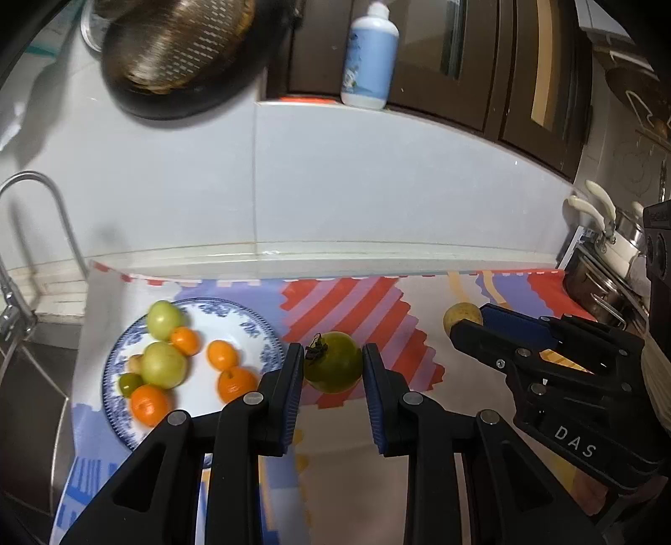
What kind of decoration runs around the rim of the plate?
The rim has a blue floral-looking pattern on a white background.
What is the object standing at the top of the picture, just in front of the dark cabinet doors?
It is a blue and white plastic bottle with a white cap.
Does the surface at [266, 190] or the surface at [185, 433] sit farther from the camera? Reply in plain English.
The surface at [266, 190], by depth.
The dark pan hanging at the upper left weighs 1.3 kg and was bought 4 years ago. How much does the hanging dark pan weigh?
The hanging dark pan weighs 1.3 kg.
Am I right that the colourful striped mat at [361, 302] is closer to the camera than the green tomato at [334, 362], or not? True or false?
False
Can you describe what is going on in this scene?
A black gripper is holding a round green fruit above a colourful cloth on a kitchen counter. To the left is a plate of green and orange fruits beside a metal sink, and another black gripper on the right holds a small yellowish-brown round item. A pan and dark cabinets can be seen along the white tiled wall.
